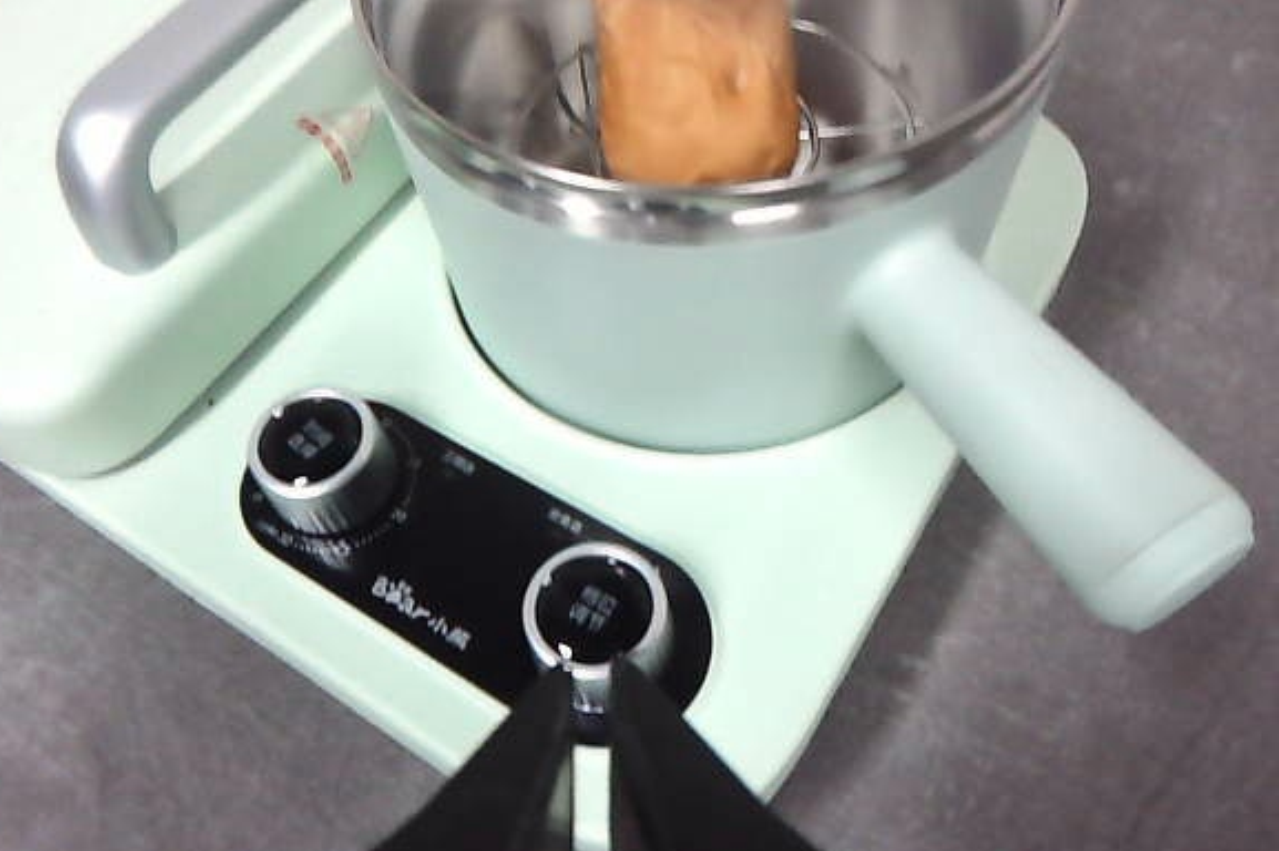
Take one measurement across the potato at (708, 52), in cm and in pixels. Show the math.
Physical span ≈ 4.6 cm
Endpoints: (598, 59), (793, 48)
Apparent span = √((793 - 598)² + (59 - 48)²) = 195 px
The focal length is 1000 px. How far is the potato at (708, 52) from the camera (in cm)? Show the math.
Depth = focal length · physical span / apparent span = 1000 · 4.6 / 195 = 23.6 cm
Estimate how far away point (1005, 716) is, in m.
0.275
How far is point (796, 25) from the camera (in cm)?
27.6
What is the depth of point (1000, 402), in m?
0.190
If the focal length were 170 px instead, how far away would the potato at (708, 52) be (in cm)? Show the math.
Depth = focal length · physical span / apparent span = 170 · 4.6 / 195 = 4.0 cm
